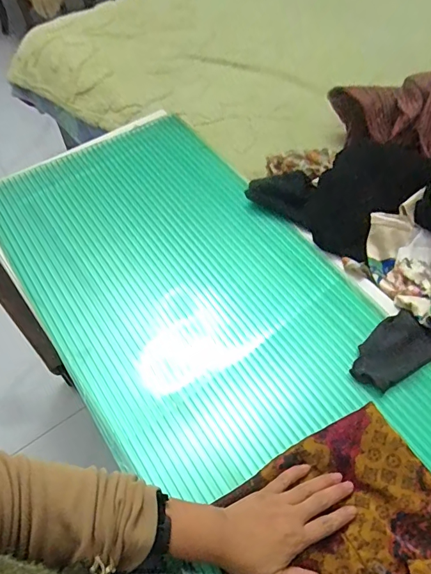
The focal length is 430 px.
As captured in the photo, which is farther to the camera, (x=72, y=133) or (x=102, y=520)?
(x=72, y=133)

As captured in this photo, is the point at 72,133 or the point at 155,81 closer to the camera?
the point at 155,81

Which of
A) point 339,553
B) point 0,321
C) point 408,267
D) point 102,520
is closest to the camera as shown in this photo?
point 102,520

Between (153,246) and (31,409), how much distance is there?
0.872 meters

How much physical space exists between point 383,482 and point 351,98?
27.36 inches

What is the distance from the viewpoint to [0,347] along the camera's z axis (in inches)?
54.71

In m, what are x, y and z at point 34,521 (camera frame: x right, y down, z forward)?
(-0.146, 0.189, 0.310)

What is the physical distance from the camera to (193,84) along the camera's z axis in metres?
1.055

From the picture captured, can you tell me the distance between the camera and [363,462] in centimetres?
44.7

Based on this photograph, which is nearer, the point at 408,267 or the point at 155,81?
the point at 408,267

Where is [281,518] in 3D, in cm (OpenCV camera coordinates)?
(6.7, 23.5, 39.2)

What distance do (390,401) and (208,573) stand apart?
303 millimetres

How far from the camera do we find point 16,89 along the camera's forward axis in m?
1.270

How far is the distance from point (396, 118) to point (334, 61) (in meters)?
0.396

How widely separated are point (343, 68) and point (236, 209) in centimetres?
60.9

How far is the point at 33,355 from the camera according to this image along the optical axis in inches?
50.91

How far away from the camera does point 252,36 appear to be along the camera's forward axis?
1179mm

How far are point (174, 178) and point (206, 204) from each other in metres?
0.081

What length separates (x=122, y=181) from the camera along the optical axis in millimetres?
841

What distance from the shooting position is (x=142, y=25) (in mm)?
1195

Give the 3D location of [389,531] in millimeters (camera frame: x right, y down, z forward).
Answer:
(179, 253, 397)

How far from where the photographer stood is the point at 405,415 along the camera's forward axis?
20.02 inches

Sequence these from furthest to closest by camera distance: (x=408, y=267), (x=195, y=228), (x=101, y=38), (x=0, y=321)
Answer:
1. (x=0, y=321)
2. (x=101, y=38)
3. (x=195, y=228)
4. (x=408, y=267)
